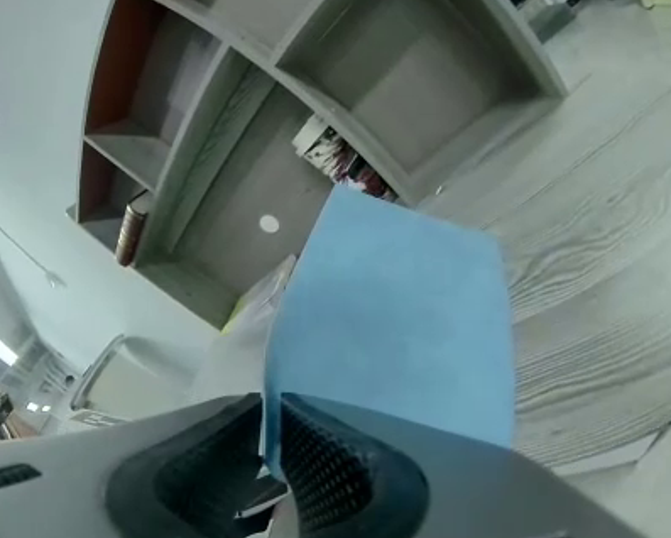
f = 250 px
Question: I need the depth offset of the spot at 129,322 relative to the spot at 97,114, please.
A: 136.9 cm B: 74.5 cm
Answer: B

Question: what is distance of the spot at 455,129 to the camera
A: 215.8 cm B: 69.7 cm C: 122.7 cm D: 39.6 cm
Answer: D

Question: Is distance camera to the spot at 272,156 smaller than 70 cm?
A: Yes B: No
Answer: A

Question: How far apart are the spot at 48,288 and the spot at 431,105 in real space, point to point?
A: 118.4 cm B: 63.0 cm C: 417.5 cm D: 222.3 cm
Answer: D

